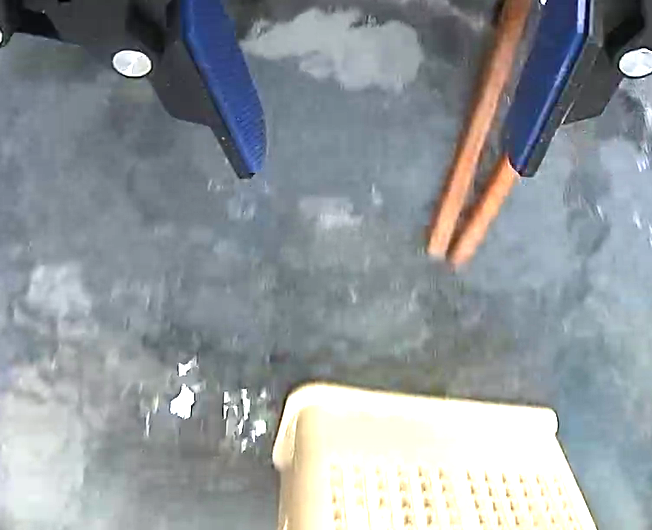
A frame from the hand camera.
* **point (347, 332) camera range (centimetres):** 20
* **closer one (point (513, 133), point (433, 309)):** point (513, 133)
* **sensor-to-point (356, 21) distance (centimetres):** 14
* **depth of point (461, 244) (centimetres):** 17
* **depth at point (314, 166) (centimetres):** 16
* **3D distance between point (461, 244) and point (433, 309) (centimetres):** 4
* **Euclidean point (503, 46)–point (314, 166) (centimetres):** 7
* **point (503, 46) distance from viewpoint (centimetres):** 13
